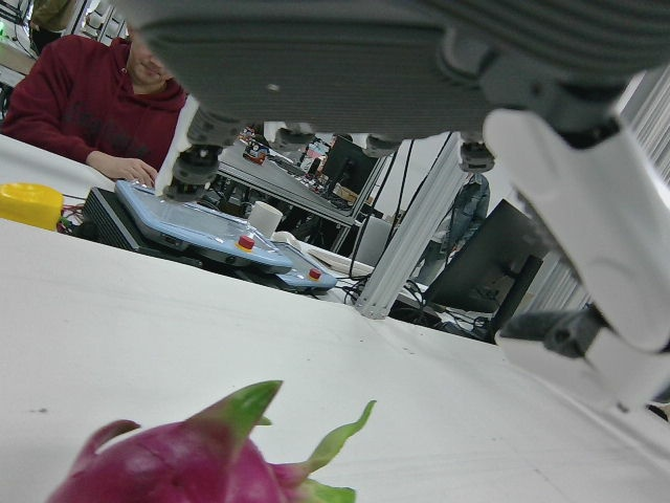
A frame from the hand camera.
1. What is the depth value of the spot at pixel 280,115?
9.9 cm
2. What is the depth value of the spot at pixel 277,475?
26.7 cm
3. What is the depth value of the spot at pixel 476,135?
14.4 cm
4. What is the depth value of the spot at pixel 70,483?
19.7 cm
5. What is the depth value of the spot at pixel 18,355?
35.5 cm
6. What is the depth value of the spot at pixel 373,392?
61.2 cm
